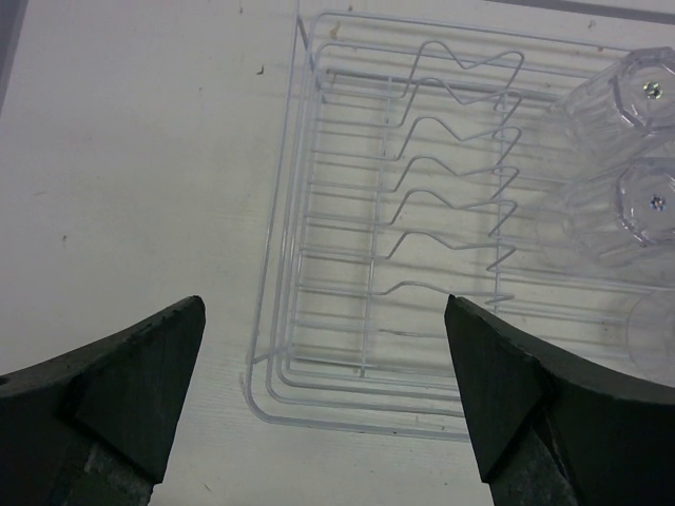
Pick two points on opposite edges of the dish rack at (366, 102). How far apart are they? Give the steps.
Real size ≈ 39.5 cm
Edges: (432, 437), (489, 29)
Size in the image = √((489 − 432)² + (437 − 29)²) = 412 px
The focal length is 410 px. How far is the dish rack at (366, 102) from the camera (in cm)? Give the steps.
Distance from the camera = focal length × real size ÷ size in the image = 410 × 39.5 ÷ 412 = 39.3 cm
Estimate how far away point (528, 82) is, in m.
0.403
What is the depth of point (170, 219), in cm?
37.0
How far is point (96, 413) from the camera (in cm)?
8.6
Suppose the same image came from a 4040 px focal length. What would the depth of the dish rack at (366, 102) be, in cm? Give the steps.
Distance from the camera = focal length × real size ÷ size in the image = 4040 × 39.5 ÷ 412 = 387.3 cm
